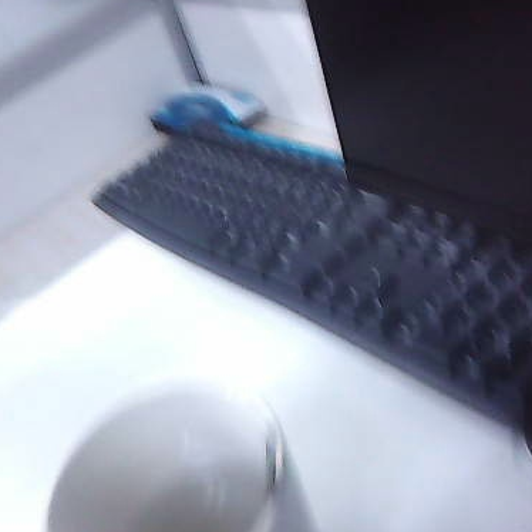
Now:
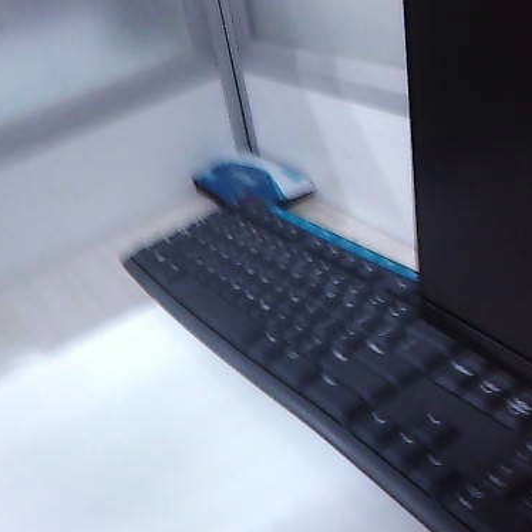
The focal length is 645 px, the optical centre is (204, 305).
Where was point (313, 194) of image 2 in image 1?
[264, 112]
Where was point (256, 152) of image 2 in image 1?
[207, 83]
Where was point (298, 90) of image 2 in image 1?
[232, 11]
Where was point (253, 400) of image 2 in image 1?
[224, 293]
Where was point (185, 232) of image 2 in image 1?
[145, 161]
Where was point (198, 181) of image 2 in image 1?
[155, 119]
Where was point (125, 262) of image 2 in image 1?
[94, 199]
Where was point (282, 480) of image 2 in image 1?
[255, 350]
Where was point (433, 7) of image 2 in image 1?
out of view
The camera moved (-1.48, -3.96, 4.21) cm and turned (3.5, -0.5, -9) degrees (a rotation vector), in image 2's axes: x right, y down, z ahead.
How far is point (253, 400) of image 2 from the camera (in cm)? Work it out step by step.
In image 1: (224, 293)
Lens distortion: small
Corrected for the turn = (224, 293) rotated by (-3.5, 0.5, 9) degrees = (228, 336)
Parallax in y = 336 - 400 = -64 px
Pixels from centre = 336 - 305 = 31 px
Depth = (focal length · move down - pixels from centre · move ahead) / parallax = (645 · (-3.96) - 31 · 4.21) / (-64) = (-2554.2 - 130.51) / (-64) = -2684.71 / (-64) = 41.9 cm
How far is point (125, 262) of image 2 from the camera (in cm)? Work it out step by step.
In image 1: (94, 199)
Lens distortion: small
Corrected for the turn = (94, 199) rotated by (-3.5, 0.5, 9) degrees = (115, 224)
Parallax in y = 224 - 262 = -38 px
Pixels from centre = 224 - 305 = -81 px
Depth = (focal length · move down - pixels from centre · move ahead) / parallax = (645 · (-3.96) - (-81) · 4.21) / (-38) = (-2554.2 - (-341.01)) / (-38) = -2213.19 / (-38) = 58.2 cm
